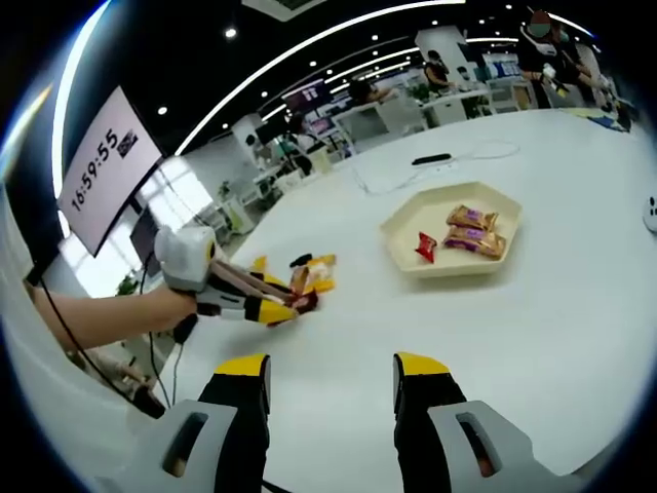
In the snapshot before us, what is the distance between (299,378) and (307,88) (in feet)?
9.921

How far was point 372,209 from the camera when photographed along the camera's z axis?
0.464 metres

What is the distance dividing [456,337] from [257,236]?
69.3cm

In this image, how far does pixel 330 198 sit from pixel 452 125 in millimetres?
717

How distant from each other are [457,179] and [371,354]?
39.5cm

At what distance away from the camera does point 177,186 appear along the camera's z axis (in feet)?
12.467

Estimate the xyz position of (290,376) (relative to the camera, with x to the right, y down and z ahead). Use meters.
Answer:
(-0.051, 0.147, 0.230)

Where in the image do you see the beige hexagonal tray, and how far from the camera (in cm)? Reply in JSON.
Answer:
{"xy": [411, 257], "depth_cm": 28.8}

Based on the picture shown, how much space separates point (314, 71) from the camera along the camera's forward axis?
3.944m

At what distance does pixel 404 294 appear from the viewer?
249 millimetres

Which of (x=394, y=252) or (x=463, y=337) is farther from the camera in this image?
(x=394, y=252)

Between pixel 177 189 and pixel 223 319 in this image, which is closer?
pixel 223 319

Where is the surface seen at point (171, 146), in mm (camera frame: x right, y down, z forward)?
(-3549, -2399, 3390)

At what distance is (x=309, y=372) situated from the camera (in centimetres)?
22.4

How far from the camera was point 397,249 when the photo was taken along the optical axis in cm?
30.7

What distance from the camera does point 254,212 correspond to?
3702 mm

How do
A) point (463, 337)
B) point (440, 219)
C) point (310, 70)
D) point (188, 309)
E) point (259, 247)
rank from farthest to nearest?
point (310, 70) > point (259, 247) > point (440, 219) > point (188, 309) > point (463, 337)

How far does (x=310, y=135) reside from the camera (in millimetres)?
1958
